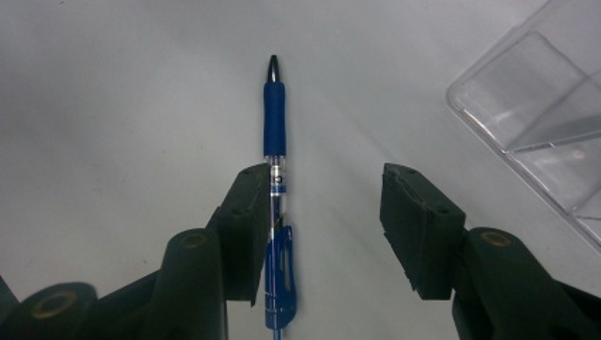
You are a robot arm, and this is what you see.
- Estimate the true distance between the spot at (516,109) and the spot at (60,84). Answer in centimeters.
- 25.7 cm
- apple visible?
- No
